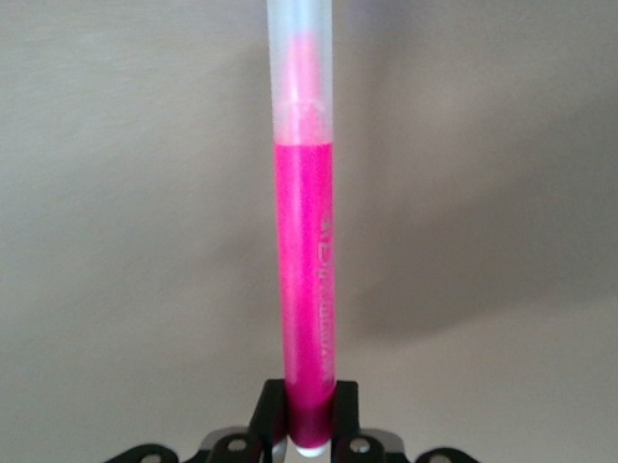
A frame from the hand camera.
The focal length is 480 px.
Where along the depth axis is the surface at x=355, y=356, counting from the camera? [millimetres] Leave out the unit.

204

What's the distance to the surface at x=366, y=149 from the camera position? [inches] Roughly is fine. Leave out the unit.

7

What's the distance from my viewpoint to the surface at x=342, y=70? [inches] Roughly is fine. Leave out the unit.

6

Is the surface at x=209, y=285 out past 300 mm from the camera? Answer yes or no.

no

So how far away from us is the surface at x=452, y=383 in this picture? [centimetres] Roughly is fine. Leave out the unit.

21

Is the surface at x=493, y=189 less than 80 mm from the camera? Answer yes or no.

no

